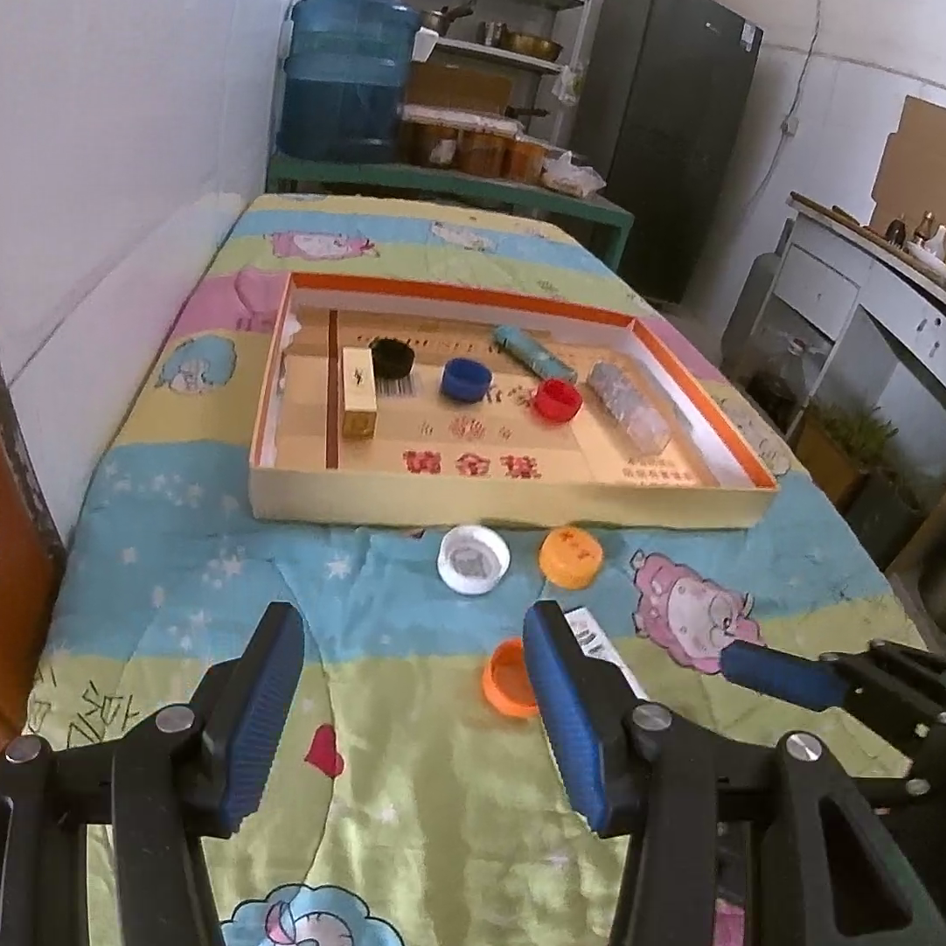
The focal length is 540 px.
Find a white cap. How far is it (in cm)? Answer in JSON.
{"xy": [474, 559], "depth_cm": 23.7}
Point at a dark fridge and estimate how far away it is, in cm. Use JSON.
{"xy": [678, 127], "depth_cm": 163.3}
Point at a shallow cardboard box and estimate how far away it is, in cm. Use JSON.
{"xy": [511, 496], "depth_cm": 24.0}
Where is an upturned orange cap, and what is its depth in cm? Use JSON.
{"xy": [507, 679], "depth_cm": 19.1}
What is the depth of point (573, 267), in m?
0.631
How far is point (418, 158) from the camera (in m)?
1.009
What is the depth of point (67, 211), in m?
0.181
